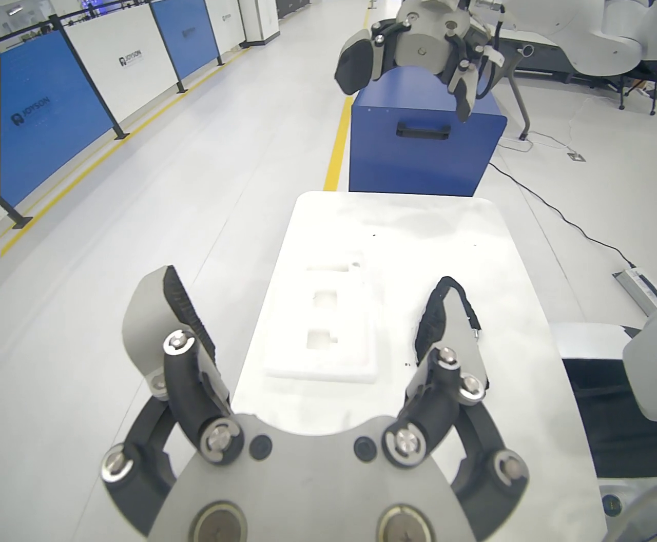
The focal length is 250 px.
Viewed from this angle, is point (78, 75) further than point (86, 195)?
Yes

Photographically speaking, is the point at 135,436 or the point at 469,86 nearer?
the point at 135,436

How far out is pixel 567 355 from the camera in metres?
0.665

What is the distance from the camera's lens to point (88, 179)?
2.254 metres

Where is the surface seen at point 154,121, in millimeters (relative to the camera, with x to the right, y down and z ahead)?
(-1999, -1929, 2950)

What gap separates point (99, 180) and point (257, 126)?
1.623 meters

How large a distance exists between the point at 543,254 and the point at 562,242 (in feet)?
0.631

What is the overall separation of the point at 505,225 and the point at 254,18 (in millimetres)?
6543

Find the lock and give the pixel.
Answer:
(447, 281)

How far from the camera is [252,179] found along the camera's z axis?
196.5 centimetres

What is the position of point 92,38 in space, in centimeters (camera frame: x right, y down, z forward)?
(-240.8, -256.9, 231.4)

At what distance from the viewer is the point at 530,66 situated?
9.844 feet

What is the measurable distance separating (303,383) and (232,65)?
559.2 cm

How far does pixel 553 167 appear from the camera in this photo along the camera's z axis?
72.37 inches

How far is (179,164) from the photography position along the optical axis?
222.2cm

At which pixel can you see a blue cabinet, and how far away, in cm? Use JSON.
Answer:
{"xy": [420, 155], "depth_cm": 71.2}

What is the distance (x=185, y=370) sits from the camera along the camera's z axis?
0.072 metres

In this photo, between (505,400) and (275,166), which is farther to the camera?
(275,166)

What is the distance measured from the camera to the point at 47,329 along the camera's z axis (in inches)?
49.77
